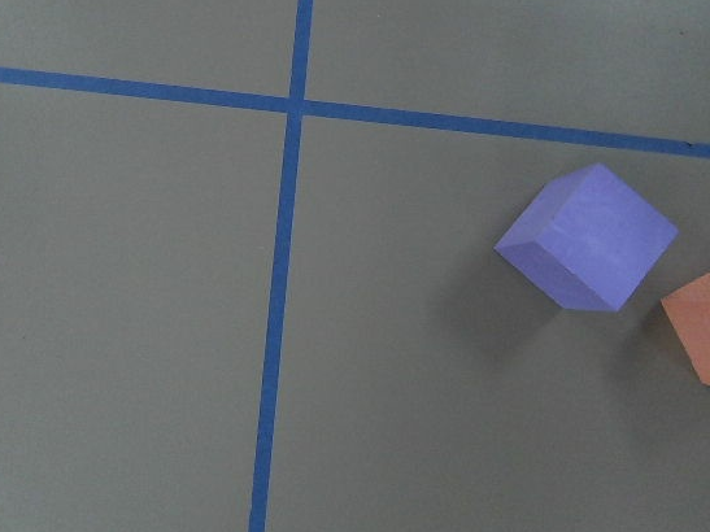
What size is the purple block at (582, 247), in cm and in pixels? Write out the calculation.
Real size ≈ 7.8 cm
Edges: (545, 291), (632, 189)
Size in the image = √((632 - 545)² + (291 - 189)²) = 134 px
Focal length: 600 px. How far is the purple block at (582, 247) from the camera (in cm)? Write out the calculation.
Distance = focal length · real size / size in the image = 600 · 7.8 / 134 = 34.9 cm
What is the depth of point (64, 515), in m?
0.363
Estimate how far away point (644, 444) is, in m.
0.387
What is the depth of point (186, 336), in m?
0.374
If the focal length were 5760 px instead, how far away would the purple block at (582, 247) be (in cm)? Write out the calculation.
Distance = focal length · real size / size in the image = 5760 · 7.8 / 134 = 335.3 cm
